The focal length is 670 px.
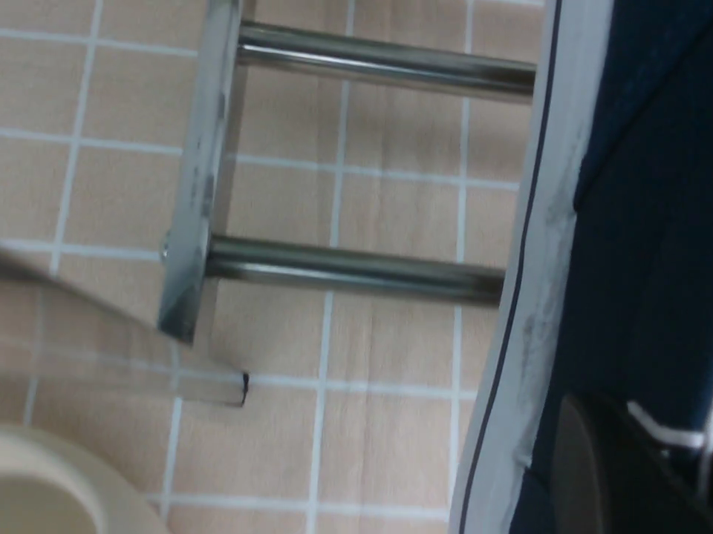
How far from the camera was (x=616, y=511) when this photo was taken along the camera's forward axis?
84 millimetres

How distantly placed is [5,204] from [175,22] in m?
0.096

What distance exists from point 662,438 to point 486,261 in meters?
0.159

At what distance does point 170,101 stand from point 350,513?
0.167 m

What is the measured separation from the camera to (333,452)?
23.3cm

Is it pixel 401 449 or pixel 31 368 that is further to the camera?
pixel 401 449

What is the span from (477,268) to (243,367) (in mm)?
98

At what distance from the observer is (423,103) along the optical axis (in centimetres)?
27.0

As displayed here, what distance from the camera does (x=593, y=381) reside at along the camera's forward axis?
120 millimetres

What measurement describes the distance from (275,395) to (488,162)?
4.83 inches

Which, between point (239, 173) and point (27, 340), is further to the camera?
point (239, 173)

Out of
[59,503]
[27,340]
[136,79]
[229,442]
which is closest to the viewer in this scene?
[27,340]

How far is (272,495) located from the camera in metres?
0.227

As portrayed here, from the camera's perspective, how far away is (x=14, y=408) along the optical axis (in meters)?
0.227

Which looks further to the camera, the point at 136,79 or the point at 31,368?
the point at 136,79

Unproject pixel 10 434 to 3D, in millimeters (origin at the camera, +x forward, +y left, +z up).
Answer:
(202, 104, -50)

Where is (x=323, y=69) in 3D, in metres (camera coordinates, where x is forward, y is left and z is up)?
(0.198, 0.010, 0.058)

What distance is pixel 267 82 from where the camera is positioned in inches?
10.48

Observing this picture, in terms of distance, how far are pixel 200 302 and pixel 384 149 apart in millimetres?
126

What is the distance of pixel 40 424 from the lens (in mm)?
226

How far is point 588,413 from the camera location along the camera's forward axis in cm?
10.4

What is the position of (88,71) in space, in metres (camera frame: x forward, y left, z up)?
(0.261, 0.103, 0.075)

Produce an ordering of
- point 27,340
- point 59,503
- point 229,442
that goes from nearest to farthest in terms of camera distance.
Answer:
point 27,340 → point 59,503 → point 229,442
